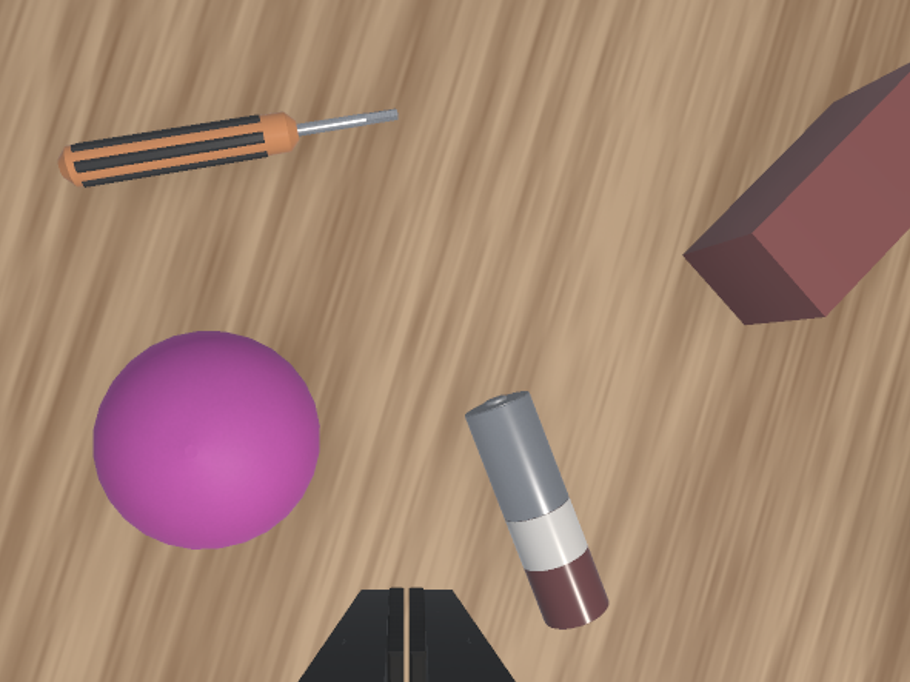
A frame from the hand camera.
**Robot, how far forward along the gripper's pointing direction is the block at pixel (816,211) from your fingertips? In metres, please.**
~0.105 metres

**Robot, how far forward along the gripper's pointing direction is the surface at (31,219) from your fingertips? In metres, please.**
~0.115 metres

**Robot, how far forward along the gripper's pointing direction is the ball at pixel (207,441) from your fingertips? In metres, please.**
~0.050 metres

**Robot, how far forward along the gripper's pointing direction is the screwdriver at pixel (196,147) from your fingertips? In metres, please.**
~0.115 metres

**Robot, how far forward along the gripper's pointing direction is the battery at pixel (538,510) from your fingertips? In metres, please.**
~0.086 metres

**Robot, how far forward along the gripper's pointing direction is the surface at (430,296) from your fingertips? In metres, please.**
~0.122 metres

